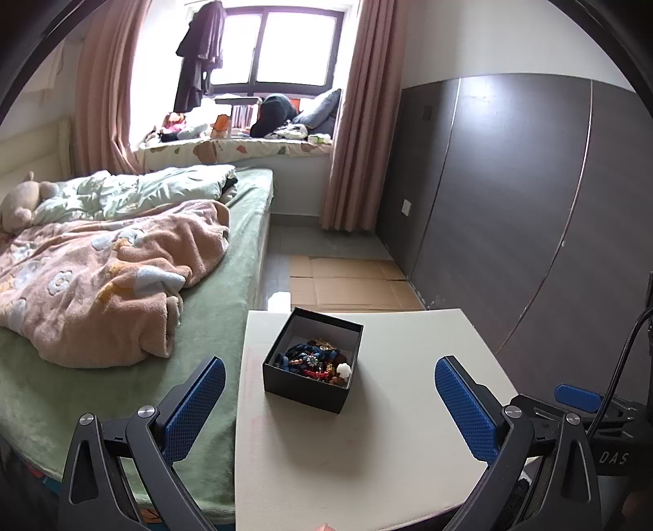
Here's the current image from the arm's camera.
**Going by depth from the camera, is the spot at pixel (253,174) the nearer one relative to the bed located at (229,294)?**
Nope

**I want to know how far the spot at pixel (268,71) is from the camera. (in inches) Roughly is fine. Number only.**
71

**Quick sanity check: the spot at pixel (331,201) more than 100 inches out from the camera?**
Nope

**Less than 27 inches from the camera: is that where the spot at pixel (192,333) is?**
Yep

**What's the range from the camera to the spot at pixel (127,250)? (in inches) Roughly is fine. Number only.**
15

